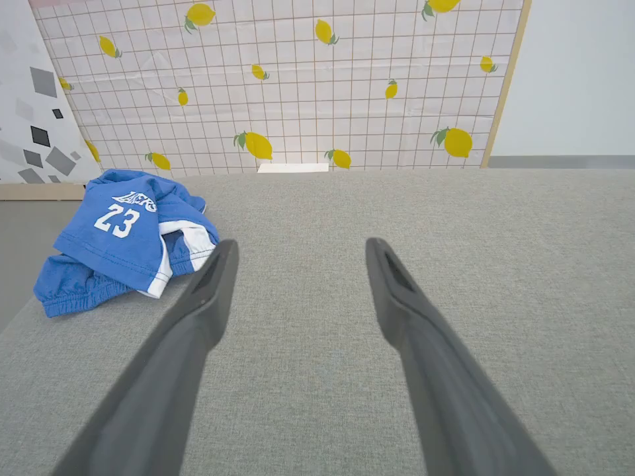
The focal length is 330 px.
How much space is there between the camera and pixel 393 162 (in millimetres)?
999

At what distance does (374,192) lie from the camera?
1.421 ft

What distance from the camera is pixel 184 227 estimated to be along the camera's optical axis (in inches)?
11.66

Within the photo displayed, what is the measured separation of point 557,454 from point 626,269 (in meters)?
0.201

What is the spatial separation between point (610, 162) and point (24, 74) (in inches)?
76.40

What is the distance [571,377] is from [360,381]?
5.70 inches

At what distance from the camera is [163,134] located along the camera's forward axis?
0.954m

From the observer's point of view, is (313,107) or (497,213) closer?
(497,213)

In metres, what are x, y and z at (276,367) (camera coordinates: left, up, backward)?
(0.031, -0.096, -0.241)

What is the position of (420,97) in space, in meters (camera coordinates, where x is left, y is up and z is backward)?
(-0.276, 0.382, -0.879)

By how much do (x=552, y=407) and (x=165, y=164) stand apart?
3.588ft

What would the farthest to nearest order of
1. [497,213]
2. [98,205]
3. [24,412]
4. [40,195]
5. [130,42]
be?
[40,195] > [130,42] > [497,213] > [98,205] > [24,412]

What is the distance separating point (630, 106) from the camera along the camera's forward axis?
1.052 meters

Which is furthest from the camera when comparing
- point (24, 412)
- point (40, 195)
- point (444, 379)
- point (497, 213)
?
point (40, 195)

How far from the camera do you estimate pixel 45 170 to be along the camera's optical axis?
1043 millimetres

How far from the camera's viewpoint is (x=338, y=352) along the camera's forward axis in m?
0.249

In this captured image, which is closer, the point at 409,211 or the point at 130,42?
the point at 409,211

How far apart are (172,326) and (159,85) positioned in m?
1.005

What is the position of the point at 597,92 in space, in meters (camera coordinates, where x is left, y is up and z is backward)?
(-0.878, 0.455, -1.031)

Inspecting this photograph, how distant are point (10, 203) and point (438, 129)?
5.249 ft

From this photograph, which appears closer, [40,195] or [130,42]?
[130,42]

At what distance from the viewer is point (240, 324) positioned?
26.8 cm

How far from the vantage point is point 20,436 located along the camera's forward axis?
20.8cm
